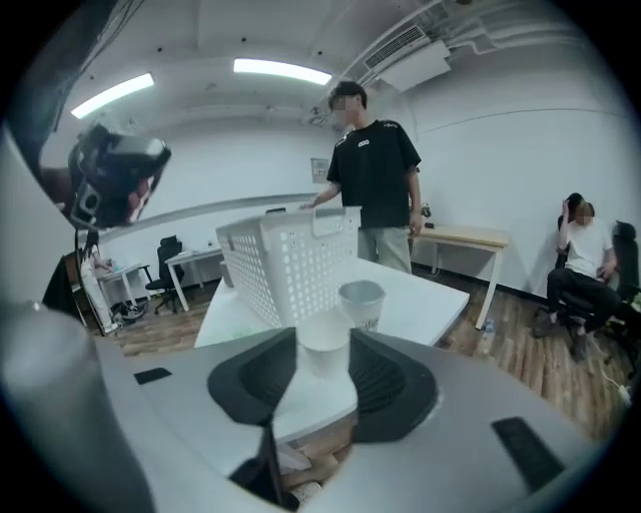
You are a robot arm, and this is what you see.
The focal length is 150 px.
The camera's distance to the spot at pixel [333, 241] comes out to 27.3 cm.
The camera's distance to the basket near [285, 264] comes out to 20.5 cm.
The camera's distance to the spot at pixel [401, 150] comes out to 70.8 cm.
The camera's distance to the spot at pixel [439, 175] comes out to 167.8 cm.
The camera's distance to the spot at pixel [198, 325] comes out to 142.7 cm.
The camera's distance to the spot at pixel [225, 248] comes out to 35.2 cm.
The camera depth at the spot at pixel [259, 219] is 17.0 cm.
